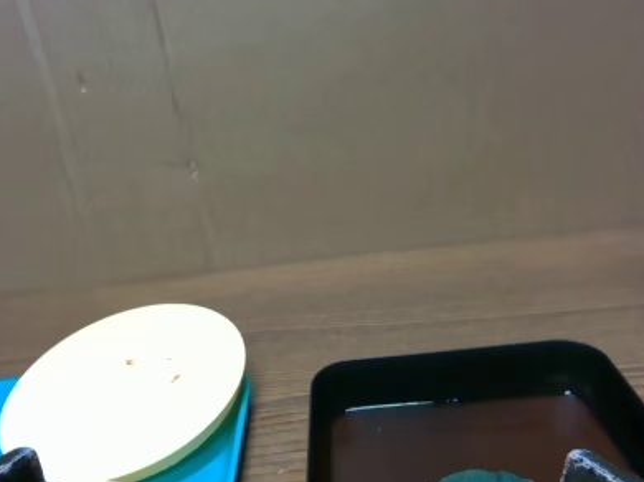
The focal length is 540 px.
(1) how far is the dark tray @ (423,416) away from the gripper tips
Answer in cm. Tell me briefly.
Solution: Close to 28.8 cm.
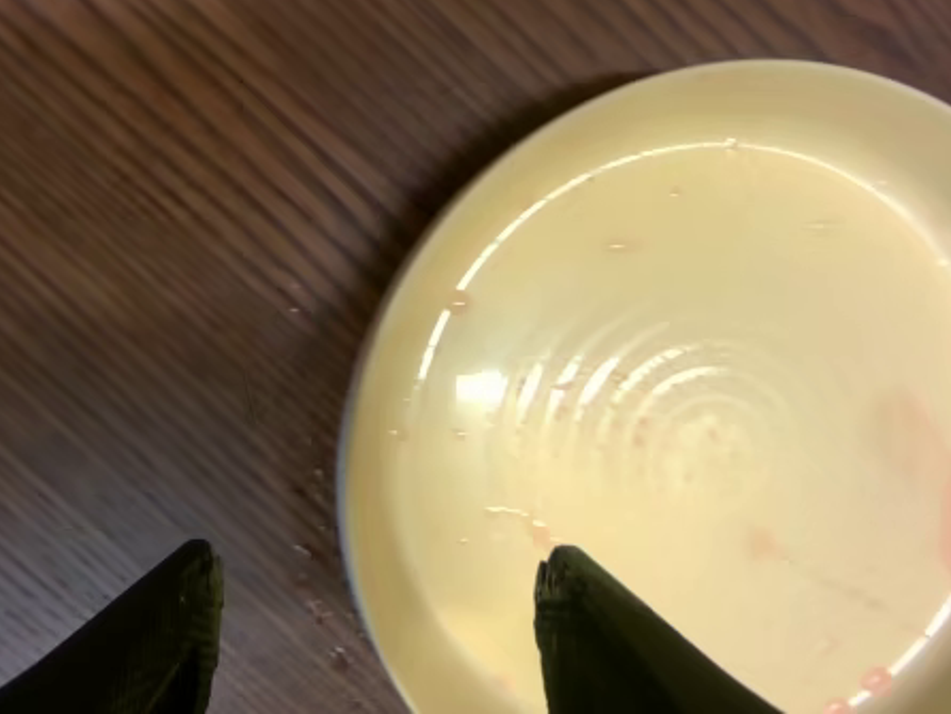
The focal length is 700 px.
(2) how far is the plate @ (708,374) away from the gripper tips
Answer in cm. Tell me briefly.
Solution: Close to 12.6 cm.
